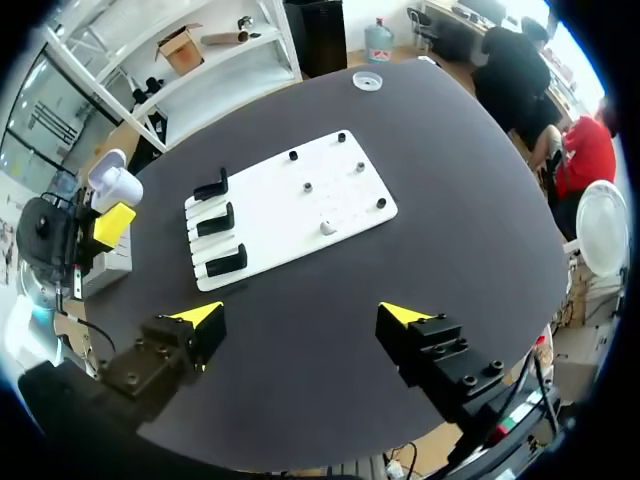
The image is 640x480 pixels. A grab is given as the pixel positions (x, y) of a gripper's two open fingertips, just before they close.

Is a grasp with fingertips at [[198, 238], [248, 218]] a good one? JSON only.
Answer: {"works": true}

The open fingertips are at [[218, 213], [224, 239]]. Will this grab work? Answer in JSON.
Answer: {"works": true}

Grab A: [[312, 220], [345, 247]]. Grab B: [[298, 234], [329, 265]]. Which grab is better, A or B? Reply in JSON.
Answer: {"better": "A", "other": "misses"}

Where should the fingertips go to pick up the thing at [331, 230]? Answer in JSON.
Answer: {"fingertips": [[318, 244], [337, 224]]}

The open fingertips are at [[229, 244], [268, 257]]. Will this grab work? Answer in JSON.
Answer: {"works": true}

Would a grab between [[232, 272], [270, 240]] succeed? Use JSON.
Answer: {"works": false, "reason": "slips"}

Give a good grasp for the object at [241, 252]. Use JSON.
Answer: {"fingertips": [[229, 250], [237, 280]]}

